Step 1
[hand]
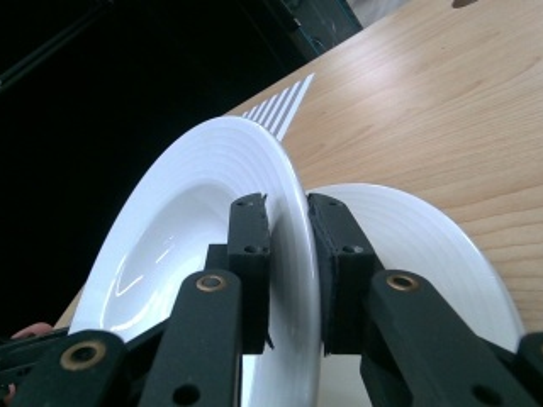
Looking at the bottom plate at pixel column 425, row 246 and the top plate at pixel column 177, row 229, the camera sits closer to the bottom plate.
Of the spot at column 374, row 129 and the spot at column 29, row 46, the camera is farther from the spot at column 29, row 46.
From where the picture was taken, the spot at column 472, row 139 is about 22.8 centimetres away.
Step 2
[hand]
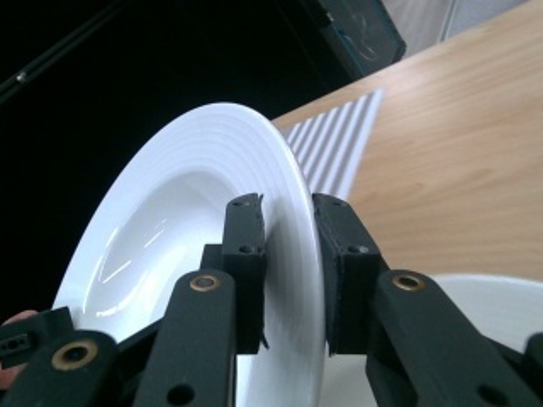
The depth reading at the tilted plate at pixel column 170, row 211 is 20.6 centimetres.
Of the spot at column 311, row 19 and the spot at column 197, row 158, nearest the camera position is the spot at column 197, row 158.
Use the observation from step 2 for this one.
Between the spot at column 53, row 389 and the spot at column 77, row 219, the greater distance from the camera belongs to the spot at column 77, row 219.
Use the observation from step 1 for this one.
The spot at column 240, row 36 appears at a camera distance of 143.2 centimetres.
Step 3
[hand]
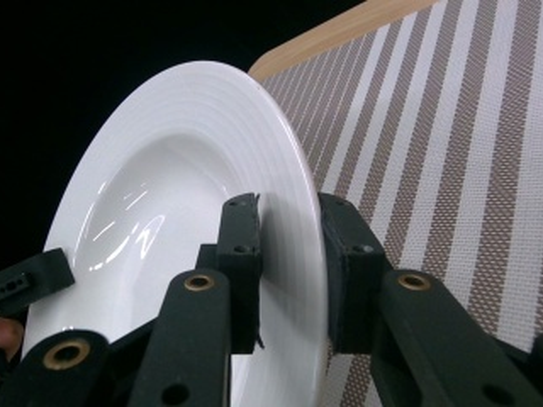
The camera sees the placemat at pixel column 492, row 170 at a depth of 17.5 centimetres.
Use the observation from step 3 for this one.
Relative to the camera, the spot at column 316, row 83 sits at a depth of 32.9 centimetres.
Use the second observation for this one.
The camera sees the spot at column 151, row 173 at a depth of 20.5 centimetres.
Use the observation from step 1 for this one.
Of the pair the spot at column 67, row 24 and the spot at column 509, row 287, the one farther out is the spot at column 67, row 24.
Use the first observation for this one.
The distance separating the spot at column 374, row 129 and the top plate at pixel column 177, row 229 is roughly 18.4 centimetres.
